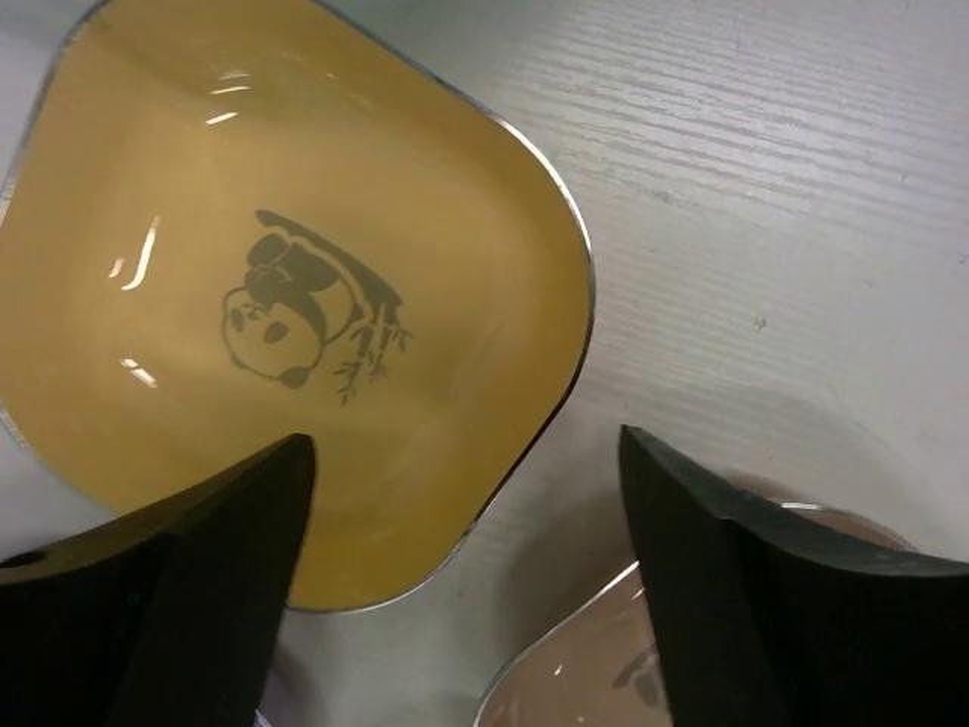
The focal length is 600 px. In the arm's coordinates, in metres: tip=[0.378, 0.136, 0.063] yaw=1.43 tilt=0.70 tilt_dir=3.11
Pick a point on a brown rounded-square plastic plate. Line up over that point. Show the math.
Brown rounded-square plastic plate: pixel (270, 235)
Spot straight below the gripper: (478, 416)
Offset right in the picture ≈ -0.059 m
Offset up in the picture ≈ 0.053 m
Picture right, in the arm's axes = (cos(yaw), sin(yaw)) = (cos(1.43), sin(1.43)) = (0.140, 0.990)
Picture up, in the arm's axes = (-sin(yaw), cos(yaw)) = (-0.990, 0.140)
Move = offset right × picture right + offset up × picture up = -0.059 × (0.140, 0.990) + 0.053 × (-0.990, 0.140) = (-0.061, -0.051) m
Goal = tip + move = (0.378, 0.136) + (-0.061, -0.051) = (0.317, 0.085) m
Length of the move = √((-0.061)² + (-0.051)²) = 0.080 m
Lined up before moving (within 0.02 m)? 0.080 ≥ 0.02, so no
